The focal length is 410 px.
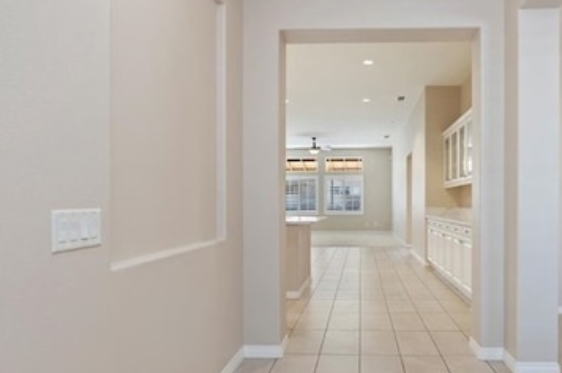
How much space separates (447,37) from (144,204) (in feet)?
8.31

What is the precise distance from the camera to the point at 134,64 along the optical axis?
1819 mm

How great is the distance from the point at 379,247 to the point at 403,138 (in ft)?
9.69

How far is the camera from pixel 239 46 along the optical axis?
308cm

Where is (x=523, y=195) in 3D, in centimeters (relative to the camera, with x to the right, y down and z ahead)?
(164, 6, 250)

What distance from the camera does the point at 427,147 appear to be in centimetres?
674

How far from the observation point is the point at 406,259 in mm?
7832

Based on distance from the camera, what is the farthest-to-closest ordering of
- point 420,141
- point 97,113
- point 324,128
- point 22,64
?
point 324,128 → point 420,141 → point 97,113 → point 22,64

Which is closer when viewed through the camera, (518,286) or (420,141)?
(518,286)

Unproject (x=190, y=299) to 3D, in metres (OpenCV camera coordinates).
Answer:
(-0.44, 0.59, 2.18)

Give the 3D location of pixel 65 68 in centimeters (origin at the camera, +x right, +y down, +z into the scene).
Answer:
(-63, -35, 138)

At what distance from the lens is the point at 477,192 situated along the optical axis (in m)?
2.89

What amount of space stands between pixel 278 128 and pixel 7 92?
2.07 meters

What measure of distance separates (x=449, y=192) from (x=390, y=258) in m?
2.07

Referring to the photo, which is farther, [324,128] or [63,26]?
[324,128]

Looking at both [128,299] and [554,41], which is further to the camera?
[554,41]

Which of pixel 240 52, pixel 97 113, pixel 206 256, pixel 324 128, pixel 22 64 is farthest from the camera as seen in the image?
pixel 324 128

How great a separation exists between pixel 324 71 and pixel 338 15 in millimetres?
2845

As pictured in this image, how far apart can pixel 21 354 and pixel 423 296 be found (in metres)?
4.42

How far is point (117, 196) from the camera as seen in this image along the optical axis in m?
1.68

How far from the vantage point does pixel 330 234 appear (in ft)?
44.5

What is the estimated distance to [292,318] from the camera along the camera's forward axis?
13.2 ft

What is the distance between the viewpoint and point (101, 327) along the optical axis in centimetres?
149
